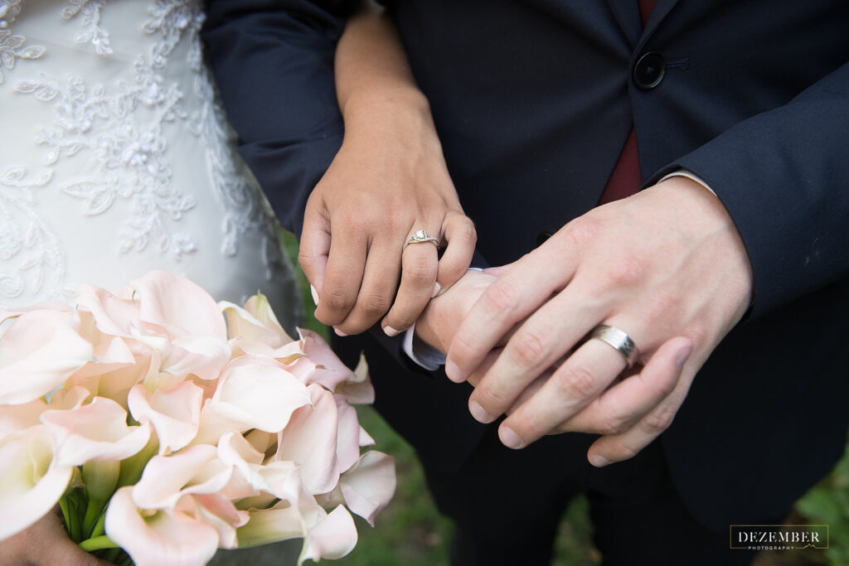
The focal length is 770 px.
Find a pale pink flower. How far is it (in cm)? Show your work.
Location: (251, 399)
Endpoints: (201, 423), (294, 379)
Size in pixels = √((294 − 201)² + (423 − 379)²) = 103 px
Real size ≈ 5.0 cm
Distance from the camera = focal length × real size / size in pixels = 770 × 5.0 / 103 = 37.4 cm
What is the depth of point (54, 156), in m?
0.499
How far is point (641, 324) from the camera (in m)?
0.385
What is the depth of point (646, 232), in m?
0.394
